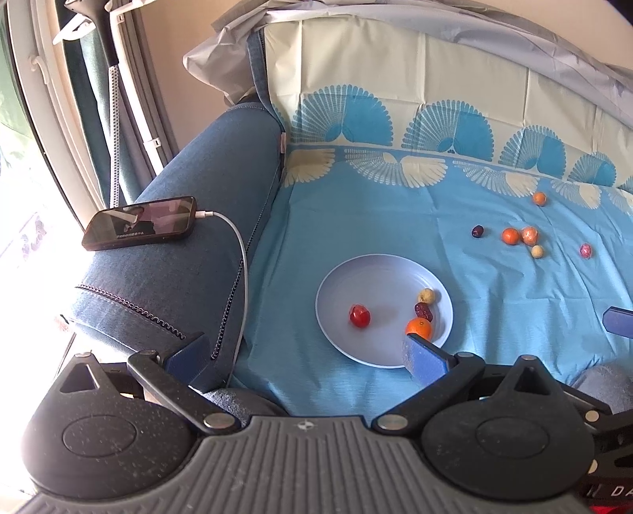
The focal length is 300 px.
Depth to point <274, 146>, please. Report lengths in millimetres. 648 mm
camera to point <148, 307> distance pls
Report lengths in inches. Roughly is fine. 11 in
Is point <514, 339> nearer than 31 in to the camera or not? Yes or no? Yes
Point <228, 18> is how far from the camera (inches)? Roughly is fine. 21 in
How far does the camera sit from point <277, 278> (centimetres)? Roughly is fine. 46 cm
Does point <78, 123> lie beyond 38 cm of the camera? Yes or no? Yes
